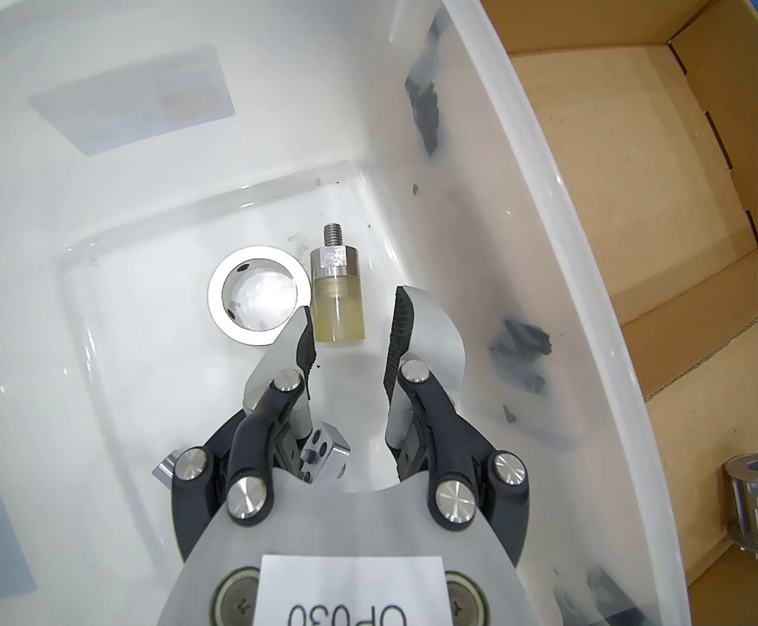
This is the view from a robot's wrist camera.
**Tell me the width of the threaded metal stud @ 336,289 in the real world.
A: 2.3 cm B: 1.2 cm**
A

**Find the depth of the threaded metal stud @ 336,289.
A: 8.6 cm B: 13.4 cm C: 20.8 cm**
B

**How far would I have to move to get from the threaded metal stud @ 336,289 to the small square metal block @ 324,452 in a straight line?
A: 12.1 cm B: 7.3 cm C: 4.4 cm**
B

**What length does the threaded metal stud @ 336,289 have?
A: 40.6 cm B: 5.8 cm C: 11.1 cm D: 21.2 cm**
B

